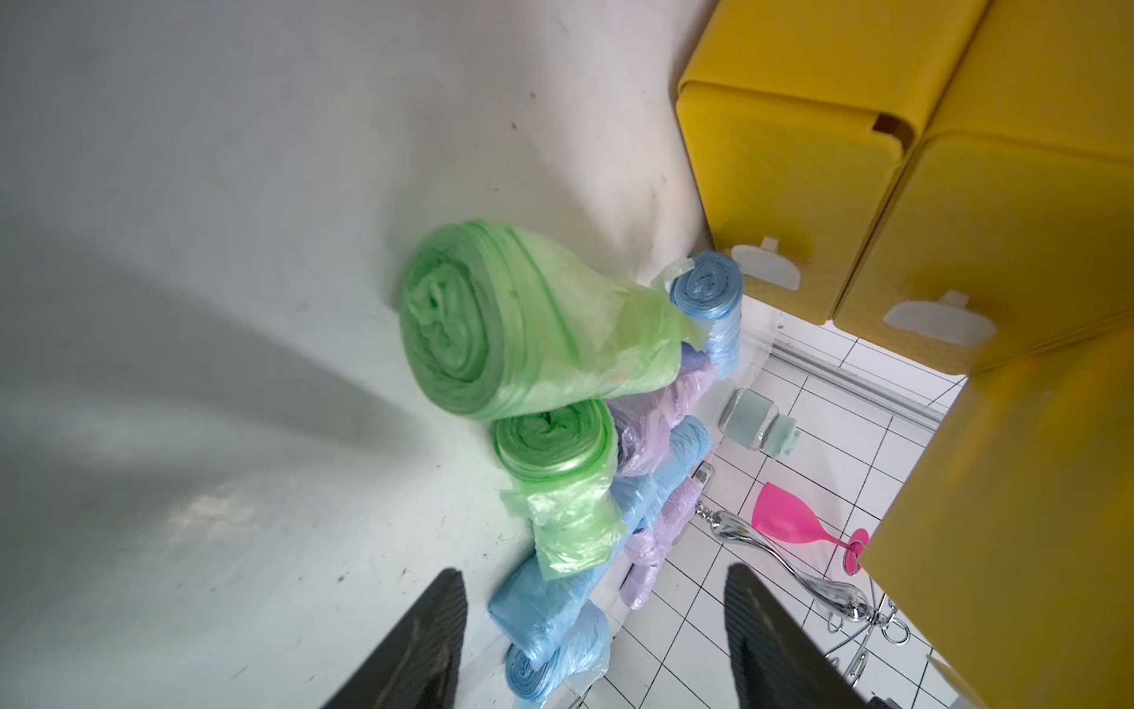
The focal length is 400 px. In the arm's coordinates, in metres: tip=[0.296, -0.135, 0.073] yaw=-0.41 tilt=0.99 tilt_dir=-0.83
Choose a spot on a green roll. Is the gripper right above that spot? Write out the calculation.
Green roll: at (557, 449)
Where the gripper would land: (436, 456)
Error right in the image ~ 0.025 m
Error up in the image ~ -0.007 m
Image right, in the arm's axes = (cos(yaw), sin(yaw)) = (cos(-0.41), sin(-0.41)) = (0.917, -0.399)
Image up, in the arm's axes = (-sin(yaw), cos(yaw)) = (0.399, 0.917)
Move = error right * image right + error up * image up = 0.025 * (0.917, -0.399) + (-0.007) * (0.399, 0.917) = (0.020, -0.016) m
Target = tip + move = (0.296, -0.135) + (0.020, -0.016) = (0.316, -0.151) m
Distance to move = sqrt(0.020**2 + (-0.016)**2) = 0.026 m
Lined up (within 0.02 m)? 0.026 >= 0.02, so no
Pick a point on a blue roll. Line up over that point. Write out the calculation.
Blue roll: at (706, 293)
Where the gripper would land: (436, 456)
Error right in the image ~ 0.152 m
Error up in the image ~ -0.031 m, after correcting for the viewing angle (in raw pixels, the point is above the landing spot)
Image right, in the arm's axes = (cos(yaw), sin(yaw)) = (cos(-0.41), sin(-0.41)) = (0.917, -0.399)
Image up, in the arm's axes = (-sin(yaw), cos(yaw)) = (0.399, 0.917)
Move = error right * image right + error up * image up = 0.152 * (0.917, -0.399) + (-0.031) * (0.399, 0.917) = (0.127, -0.089) m
Target = tip + move = (0.296, -0.135) + (0.127, -0.089) = (0.423, -0.224) m
Distance to move = sqrt(0.127**2 + (-0.089)**2) = 0.155 m
Lined up before moving (within 0.02 m)? 0.155 >= 0.02, so no
